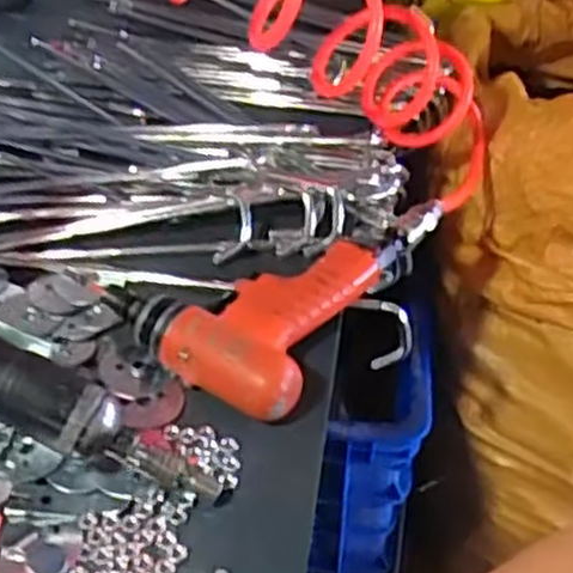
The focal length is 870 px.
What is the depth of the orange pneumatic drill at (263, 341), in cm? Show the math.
Edge pixels: (357, 244), (242, 414)
Physical size ~ 12.9 cm
Size in the image = sqrt((357 - 242)**2 + (414 - 244)**2) = 205 px
Distance from the camera = focal length * physical size / size in the image = 870 * 12.9 / 205 = 54.7 cm
